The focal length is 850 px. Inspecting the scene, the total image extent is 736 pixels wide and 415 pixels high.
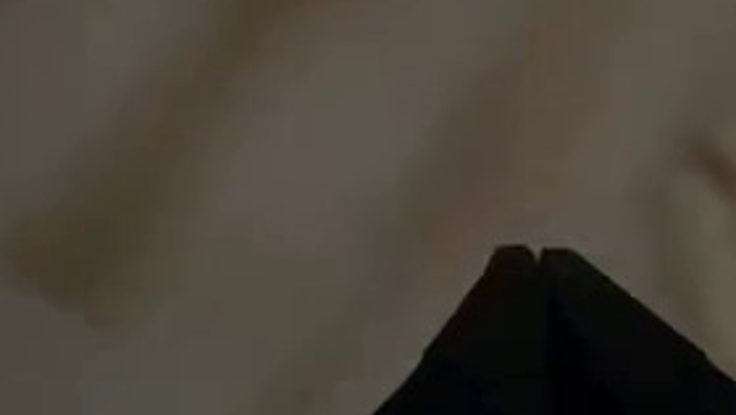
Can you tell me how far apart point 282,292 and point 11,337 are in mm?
77

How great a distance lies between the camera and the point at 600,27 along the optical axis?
311 millimetres

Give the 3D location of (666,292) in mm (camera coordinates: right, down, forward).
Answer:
(114, 33, 317)

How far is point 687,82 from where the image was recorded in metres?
0.322

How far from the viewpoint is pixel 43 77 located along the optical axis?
257mm

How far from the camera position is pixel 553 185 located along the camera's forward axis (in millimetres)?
304

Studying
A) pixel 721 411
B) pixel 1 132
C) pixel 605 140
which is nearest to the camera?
pixel 721 411

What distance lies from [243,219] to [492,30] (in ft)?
0.359

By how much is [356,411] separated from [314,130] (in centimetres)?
9.2

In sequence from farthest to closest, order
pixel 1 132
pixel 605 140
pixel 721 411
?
pixel 605 140 > pixel 1 132 > pixel 721 411

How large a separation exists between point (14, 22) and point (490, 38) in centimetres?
15.1

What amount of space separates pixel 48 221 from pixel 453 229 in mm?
126

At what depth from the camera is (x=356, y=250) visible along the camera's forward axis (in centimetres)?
28.3

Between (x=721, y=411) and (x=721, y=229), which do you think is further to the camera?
(x=721, y=229)

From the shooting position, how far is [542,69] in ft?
0.997

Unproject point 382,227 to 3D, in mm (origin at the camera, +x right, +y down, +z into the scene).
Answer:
(6, 6, 286)

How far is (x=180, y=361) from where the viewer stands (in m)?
0.267

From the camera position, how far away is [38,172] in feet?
0.842

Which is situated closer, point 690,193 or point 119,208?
point 119,208

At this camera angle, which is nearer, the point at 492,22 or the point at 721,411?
the point at 721,411

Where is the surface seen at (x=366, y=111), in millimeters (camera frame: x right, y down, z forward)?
(0, -32, 285)

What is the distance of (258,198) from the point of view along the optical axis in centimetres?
27.4
